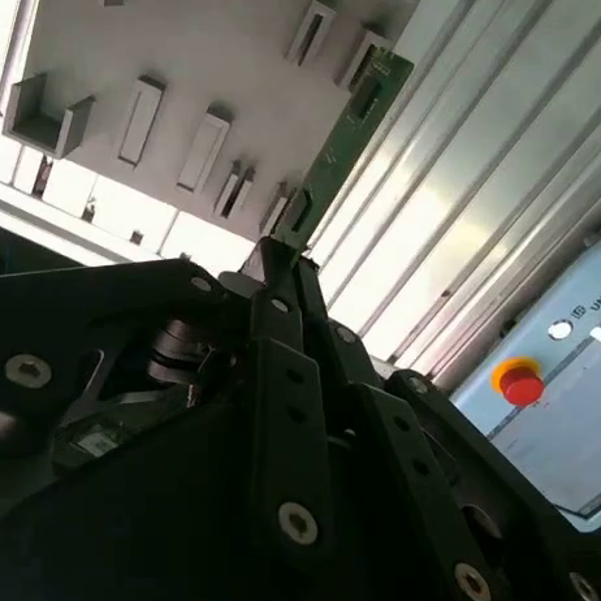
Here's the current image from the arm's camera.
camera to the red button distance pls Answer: 380mm
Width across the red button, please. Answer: 30mm
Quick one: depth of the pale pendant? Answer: 409mm
